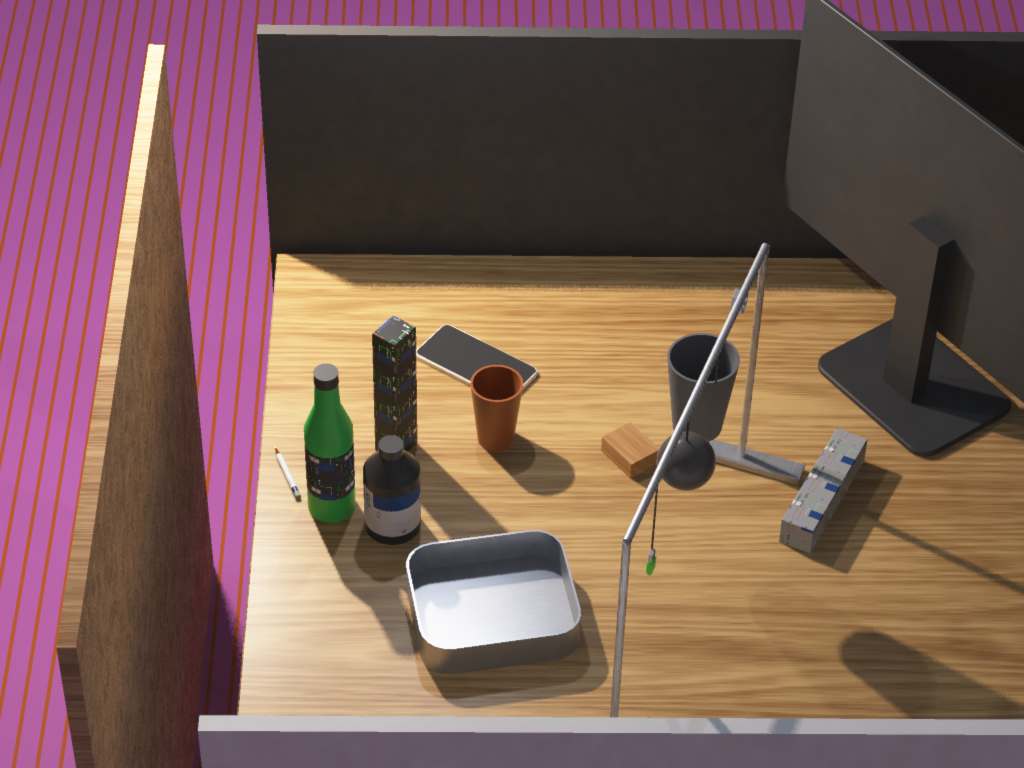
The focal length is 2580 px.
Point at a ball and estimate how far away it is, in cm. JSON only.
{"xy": [689, 462], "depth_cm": 286.9}
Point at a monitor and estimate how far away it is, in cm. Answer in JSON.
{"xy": [911, 231], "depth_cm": 320.4}
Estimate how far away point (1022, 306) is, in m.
3.12
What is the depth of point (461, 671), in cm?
303.5
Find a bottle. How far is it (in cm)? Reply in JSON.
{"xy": [392, 493], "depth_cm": 311.5}
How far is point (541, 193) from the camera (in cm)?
350.7
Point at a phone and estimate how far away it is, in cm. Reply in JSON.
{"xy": [467, 355], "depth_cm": 341.1}
